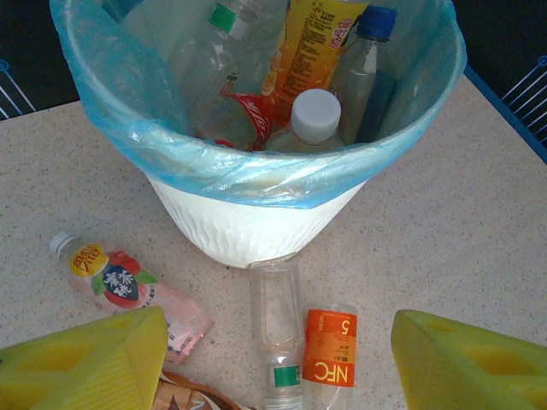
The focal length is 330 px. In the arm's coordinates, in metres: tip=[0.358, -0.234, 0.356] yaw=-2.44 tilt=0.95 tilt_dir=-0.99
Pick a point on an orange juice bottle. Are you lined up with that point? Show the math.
Orange juice bottle: pixel (318, 25)
Going straight down, the gripper lands at: (231, 361)
Offset right in the picture ≈ 0.040 m
Offset up in the picture ≈ 0.222 m
Picture right, in the arm's axes = (cos(yaw), sin(yaw)) = (cos(-2.44), sin(-2.44)) = (-0.764, -0.645)
Picture up, in the arm's axes = (-sin(yaw), cos(yaw)) = (0.645, -0.764)
Move = offset right × picture right + offset up × picture up = 0.040 × (-0.764, -0.645) + 0.222 × (0.645, -0.764) = (0.113, -0.195) m
Target = tip + move = (0.358, -0.234) + (0.113, -0.195) = (0.471, -0.429) m
Length of the move = √(0.113² + (-0.195)²) = 0.225 m
Lined up (within 0.02 m)? 0.225 ≥ 0.02, so no
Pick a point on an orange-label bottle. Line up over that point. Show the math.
Orange-label bottle: pixel (331, 330)
Going straight down, the gripper lands at: (231, 361)
Offset right in the picture ≈ 0.105 m
Offset up in the picture ≈ 0.030 m
Picture right, in the arm's axes = (cos(yaw), sin(yaw)) = (cos(-2.44), sin(-2.44)) = (-0.764, -0.645)
Picture up, in the arm's axes = (-sin(yaw), cos(yaw)) = (0.645, -0.764)
Move = offset right × picture right + offset up × picture up = 0.105 × (-0.764, -0.645) + 0.030 × (0.645, -0.764) = (-0.061, -0.091) m
Target = tip + move = (0.358, -0.234) + (-0.061, -0.091) = (0.297, -0.325) m
Length of the move = √((-0.061)² + (-0.091)²) = 0.110 m
Lined up before moving (within 0.02 m)? 0.110 ≥ 0.02, so no
